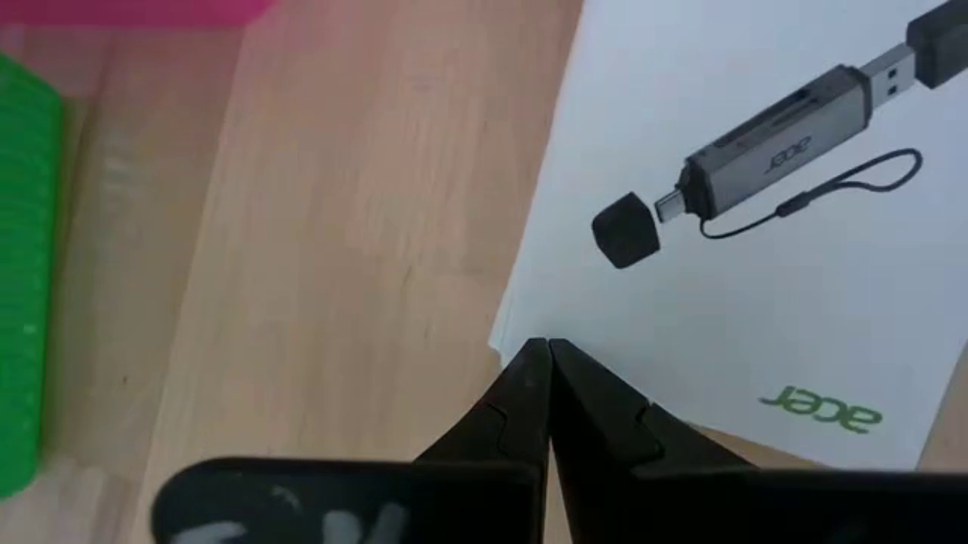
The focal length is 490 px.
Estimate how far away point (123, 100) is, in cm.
15.1
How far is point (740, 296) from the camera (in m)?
0.098
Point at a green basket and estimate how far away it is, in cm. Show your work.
Position in the image: (32, 108)
Endpoints: (31, 74), (31, 479)
Span in pixels = 479 - 74 = 405 px
Real span: about 12.0 cm
Depth = focal length * real span / span in pixels = 490 * 12.0 / 405 = 14.5 cm
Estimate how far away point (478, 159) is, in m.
0.128
